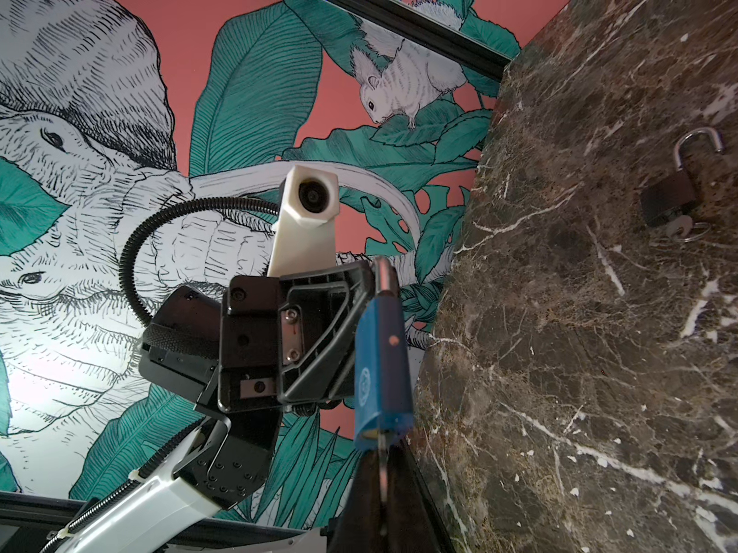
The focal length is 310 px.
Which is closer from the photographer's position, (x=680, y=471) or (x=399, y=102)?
(x=680, y=471)

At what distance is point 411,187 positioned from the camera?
0.649 meters

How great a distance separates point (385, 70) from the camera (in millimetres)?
629

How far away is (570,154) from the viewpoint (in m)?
0.358

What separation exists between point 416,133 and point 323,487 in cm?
73.2

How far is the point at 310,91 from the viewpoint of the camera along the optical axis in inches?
23.97

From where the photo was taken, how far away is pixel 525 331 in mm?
353

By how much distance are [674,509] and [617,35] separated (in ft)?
1.381

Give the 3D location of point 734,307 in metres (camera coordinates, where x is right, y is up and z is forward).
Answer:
(0.223, -0.017, 0.180)

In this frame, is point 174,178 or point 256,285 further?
point 174,178

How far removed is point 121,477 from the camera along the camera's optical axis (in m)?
0.608

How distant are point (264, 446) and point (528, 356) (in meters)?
0.277

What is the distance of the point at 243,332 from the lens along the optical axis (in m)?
0.174

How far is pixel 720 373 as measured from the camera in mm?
177

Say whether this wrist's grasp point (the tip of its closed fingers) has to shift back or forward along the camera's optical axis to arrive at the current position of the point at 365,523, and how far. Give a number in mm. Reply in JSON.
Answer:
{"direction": "back", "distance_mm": 30}

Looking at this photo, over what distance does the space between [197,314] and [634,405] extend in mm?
329

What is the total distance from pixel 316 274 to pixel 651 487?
0.832 ft

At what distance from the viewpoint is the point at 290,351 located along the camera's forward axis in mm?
164

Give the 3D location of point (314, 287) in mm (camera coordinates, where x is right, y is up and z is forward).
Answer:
(-27, -6, 158)

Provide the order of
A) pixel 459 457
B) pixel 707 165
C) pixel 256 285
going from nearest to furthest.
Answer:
pixel 256 285 → pixel 707 165 → pixel 459 457

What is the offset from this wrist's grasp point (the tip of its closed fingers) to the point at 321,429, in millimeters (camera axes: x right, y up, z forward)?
(-102, -253, 565)

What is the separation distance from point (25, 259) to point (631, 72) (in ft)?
2.940

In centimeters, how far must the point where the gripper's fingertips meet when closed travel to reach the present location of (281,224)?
15.6

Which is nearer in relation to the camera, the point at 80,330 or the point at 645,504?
the point at 645,504

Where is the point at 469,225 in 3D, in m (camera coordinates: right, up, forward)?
(0.188, 0.087, 0.575)

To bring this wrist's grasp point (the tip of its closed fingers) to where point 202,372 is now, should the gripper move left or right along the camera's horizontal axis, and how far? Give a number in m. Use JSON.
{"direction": "left", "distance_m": 0.125}

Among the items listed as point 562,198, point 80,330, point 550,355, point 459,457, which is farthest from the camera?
point 80,330
